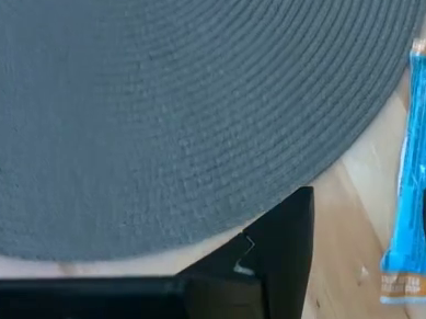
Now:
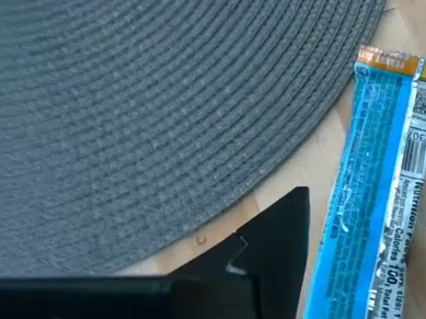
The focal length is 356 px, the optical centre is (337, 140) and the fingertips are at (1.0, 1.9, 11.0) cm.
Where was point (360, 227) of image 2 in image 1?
out of view
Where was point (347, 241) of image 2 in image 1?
[420, 188]
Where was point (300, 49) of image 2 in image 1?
[364, 44]
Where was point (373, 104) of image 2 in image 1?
out of view
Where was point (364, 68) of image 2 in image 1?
[418, 57]
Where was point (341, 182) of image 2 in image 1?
[411, 144]
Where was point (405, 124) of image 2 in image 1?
out of view
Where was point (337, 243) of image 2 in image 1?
[414, 190]
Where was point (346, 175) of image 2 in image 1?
[415, 139]
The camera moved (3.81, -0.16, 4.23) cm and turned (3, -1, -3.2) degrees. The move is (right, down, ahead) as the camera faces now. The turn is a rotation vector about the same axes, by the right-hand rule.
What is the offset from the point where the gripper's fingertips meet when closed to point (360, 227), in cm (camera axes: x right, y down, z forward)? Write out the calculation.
Same point in image 1: out of view, so can't triangulate
Depth ≈ 12.9 cm
Right of the camera = (x - centre x) · depth / focal length = (360 - 337) · 12.9 / 356 = 0.8 cm
Down from the camera = (y - centre y) · depth / focal length = (227 - 140) · 12.9 / 356 = 3.2 cm
From the fingertips = (right, down, depth) - fingertips = (0.8, 3.2, 12.9) - (1.0, 1.9, 11.0) = (-0.2, 1.3, 1.9) cm
Between the fingers? no
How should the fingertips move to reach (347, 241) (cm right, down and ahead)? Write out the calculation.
Same point in image 1: (420, 188)
Lens distortion: small
Corrected for the turn = (420, 188) rotated by (-3, 1, 3.2) degrees = (424, 212)
Parallax in x = 424 - 347 = 77 px
Pixels from centre = 424 - 337 = 87 px
Depth = (focal length · move right - pixels from centre · move ahead) / parallax = (356 · 3.81 - 87 · 4.23) / 77 = (1356.36 - 368.01) / 77 = 988.35 / 77 = 12.8 cm
Right of the camera = (x - centre x) · depth / focal length = (347 - 337) · 12.8 / 356 = 0.4 cm
Down from the camera = (y - centre y) · depth / focal length = (241 - 140) · 12.8 / 356 = 3.6 cm
From the fingertips = (right, down, depth) - fingertips = (0.4, 3.6, 12.8) - (1.0, 1.9, 11.0) = (-0.6, 1.7, 1.8) cm
Between the fingers? no
